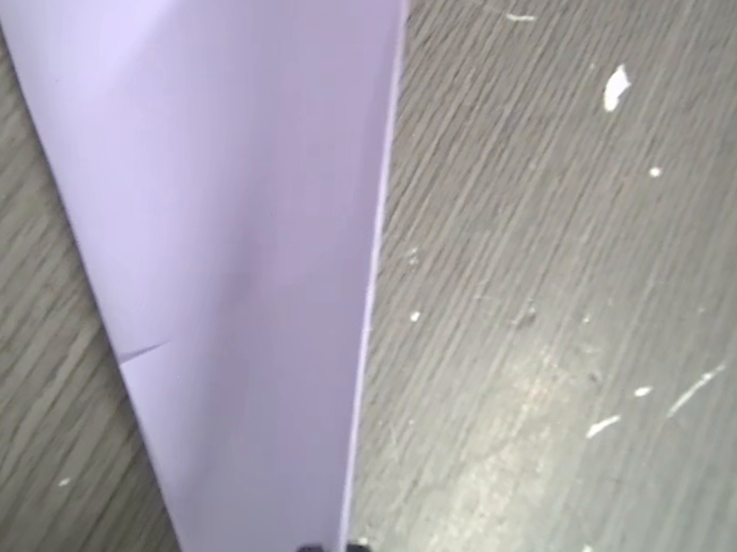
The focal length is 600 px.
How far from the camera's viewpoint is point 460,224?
14.1 centimetres

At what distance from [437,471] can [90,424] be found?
71 millimetres

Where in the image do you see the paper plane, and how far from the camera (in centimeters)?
[218,100], 12.7 centimeters

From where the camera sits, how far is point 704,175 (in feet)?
0.532

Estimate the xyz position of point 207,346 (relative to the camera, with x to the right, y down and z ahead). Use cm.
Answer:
(-3.3, 1.3, 12.1)

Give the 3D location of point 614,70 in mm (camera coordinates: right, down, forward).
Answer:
(63, -50, 159)

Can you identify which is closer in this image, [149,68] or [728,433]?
[149,68]

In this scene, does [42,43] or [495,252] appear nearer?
[42,43]

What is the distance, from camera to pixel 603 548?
0.141m

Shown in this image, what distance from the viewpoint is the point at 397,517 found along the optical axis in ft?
0.421

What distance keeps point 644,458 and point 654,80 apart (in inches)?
3.53

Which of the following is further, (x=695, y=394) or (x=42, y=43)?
(x=695, y=394)

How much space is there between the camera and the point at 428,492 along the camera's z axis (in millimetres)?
131

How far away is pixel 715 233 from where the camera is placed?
6.33 inches

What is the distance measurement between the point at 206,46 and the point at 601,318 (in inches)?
4.27

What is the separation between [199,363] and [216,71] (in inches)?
2.33

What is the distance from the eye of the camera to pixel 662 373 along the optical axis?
0.151 m

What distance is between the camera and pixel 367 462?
0.128 meters
